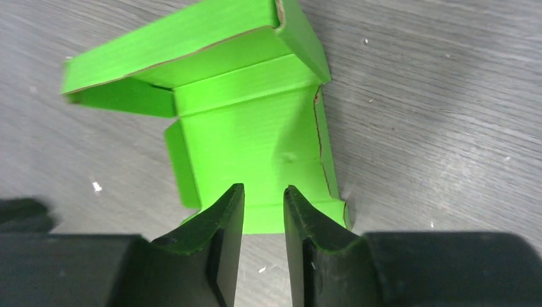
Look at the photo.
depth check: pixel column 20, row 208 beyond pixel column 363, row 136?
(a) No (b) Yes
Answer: (a)
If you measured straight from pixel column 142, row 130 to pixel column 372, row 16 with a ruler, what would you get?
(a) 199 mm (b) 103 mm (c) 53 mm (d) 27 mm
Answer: (a)
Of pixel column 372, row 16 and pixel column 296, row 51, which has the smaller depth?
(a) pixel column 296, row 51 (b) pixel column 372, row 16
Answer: (a)
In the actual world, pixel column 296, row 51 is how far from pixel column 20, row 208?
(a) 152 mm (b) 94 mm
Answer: (a)
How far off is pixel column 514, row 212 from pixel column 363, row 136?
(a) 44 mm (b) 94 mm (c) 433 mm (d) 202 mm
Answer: (b)
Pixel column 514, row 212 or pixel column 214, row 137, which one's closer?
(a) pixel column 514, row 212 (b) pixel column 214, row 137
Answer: (a)
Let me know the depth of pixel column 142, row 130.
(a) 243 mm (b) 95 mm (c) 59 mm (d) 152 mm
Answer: (a)
